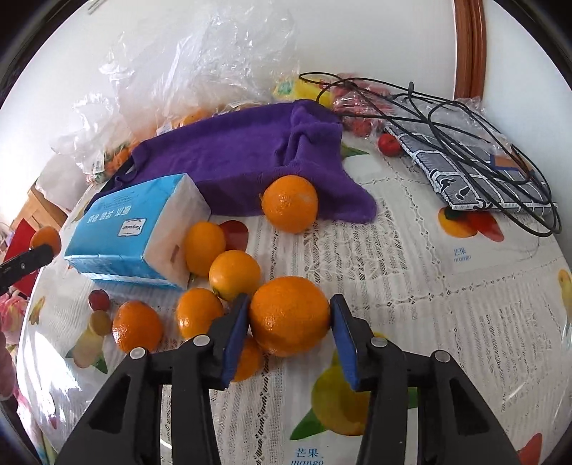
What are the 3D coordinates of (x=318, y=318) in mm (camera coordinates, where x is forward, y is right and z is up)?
(101, 13, -36)

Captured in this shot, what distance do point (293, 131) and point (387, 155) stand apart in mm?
110

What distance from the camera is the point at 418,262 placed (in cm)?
14.0

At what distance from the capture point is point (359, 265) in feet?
0.49

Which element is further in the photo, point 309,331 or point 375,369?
point 309,331

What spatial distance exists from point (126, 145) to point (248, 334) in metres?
0.51

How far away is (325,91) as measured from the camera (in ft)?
0.94

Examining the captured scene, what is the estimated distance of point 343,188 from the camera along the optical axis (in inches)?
6.75

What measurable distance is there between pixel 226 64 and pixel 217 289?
1.013 ft

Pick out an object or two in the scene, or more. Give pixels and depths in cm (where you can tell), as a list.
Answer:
- black wire rack (475,151)
- small red fruit (99,299)
- counter (446,303): 11.7 cm

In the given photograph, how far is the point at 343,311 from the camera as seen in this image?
0.319 feet

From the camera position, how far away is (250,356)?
0.10 meters

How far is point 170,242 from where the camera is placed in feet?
0.47

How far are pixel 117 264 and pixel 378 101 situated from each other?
355 millimetres

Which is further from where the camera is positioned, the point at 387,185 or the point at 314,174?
the point at 387,185

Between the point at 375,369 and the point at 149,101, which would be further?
the point at 149,101

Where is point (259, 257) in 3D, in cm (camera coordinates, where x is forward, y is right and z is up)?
(16.7, -2.4, -1.1)

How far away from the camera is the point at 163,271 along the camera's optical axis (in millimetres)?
134
